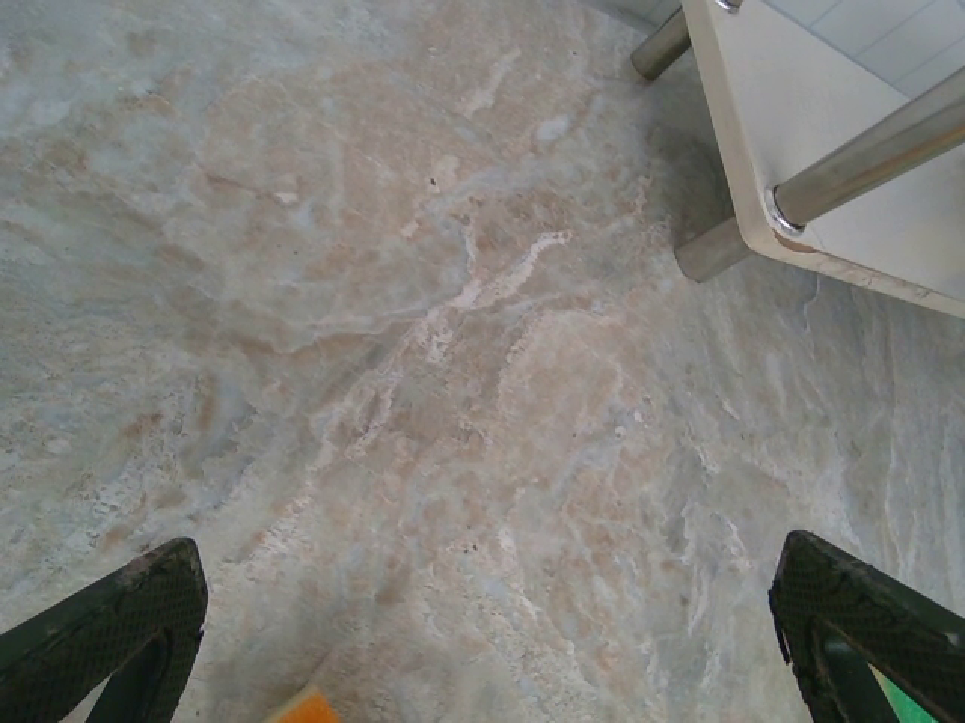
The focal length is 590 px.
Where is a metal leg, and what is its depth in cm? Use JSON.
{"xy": [668, 44], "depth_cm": 39.0}
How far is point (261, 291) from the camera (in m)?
0.221
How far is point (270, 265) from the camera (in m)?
0.226
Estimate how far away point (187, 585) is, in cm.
9.0
